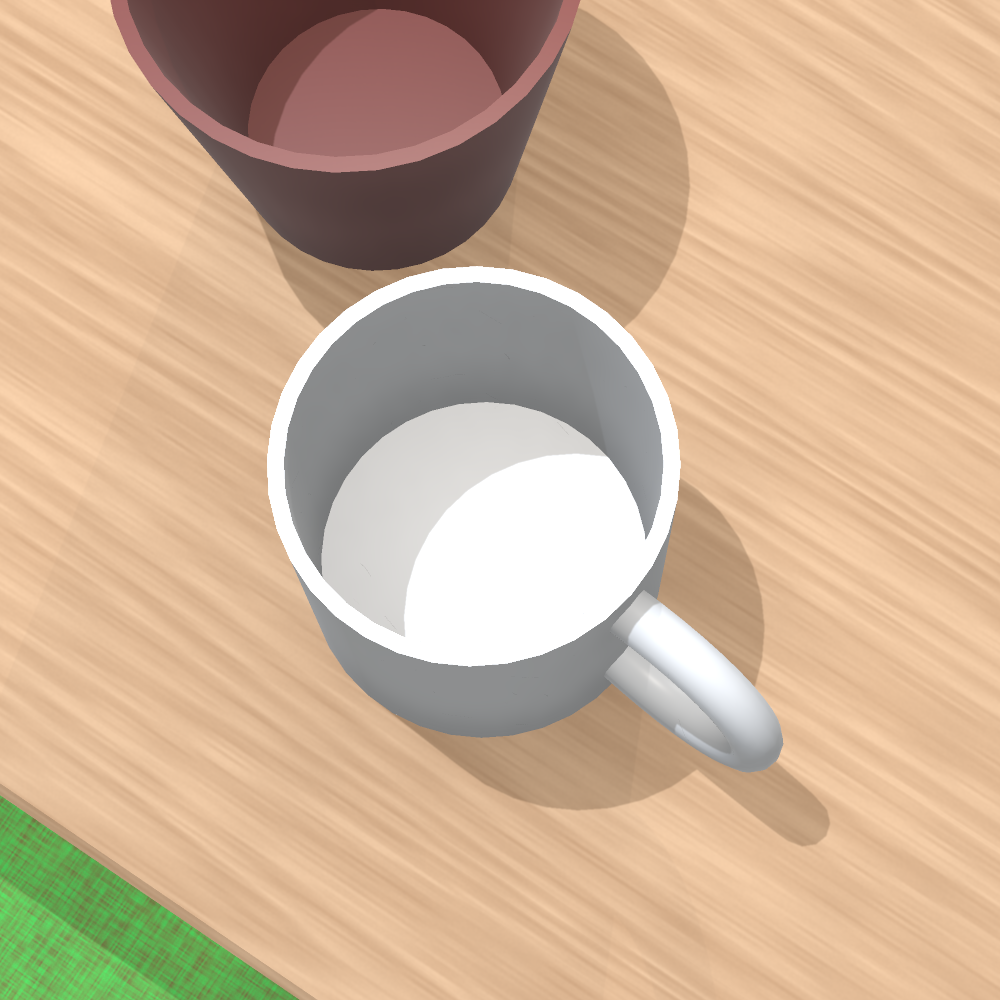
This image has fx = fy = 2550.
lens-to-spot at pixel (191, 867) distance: 20 inches.
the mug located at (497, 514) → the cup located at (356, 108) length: 4 inches.
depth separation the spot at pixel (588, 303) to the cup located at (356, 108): 4 inches.
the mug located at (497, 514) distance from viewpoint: 21 inches.
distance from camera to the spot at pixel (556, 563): 21 inches.
